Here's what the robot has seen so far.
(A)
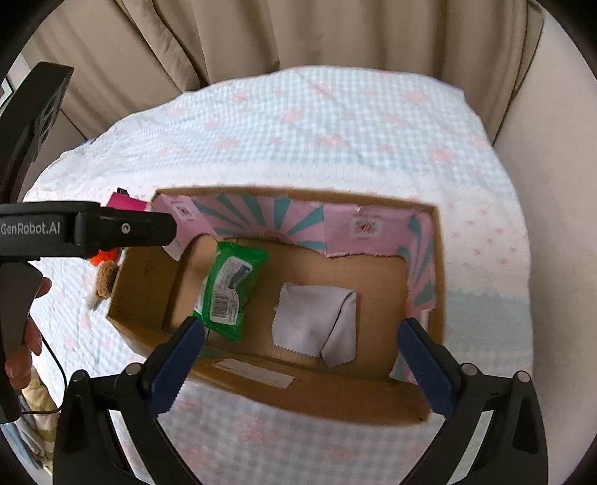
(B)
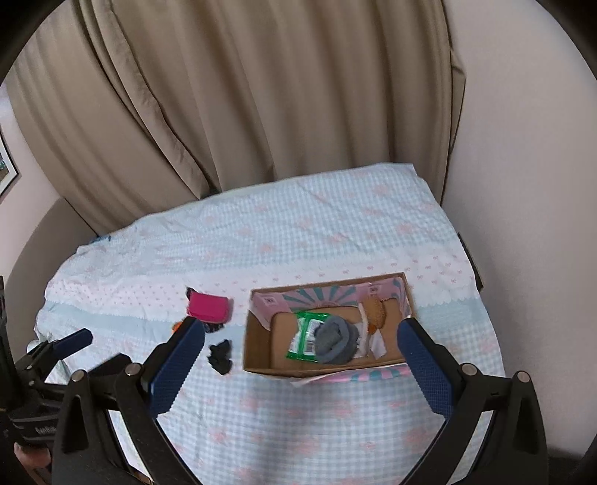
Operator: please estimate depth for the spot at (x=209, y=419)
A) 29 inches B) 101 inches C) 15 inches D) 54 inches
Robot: C
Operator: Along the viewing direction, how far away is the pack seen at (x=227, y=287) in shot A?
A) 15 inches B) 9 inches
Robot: B
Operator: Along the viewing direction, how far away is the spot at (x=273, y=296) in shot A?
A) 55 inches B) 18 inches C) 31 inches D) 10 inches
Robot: D
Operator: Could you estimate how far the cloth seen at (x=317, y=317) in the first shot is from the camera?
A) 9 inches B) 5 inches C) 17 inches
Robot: A
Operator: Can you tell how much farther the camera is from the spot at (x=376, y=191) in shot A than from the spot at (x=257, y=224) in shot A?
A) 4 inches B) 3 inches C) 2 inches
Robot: C
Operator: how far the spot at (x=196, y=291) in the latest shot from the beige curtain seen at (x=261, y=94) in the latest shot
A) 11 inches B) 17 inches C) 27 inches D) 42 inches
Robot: C
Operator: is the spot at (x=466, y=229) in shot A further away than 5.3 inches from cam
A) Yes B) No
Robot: A
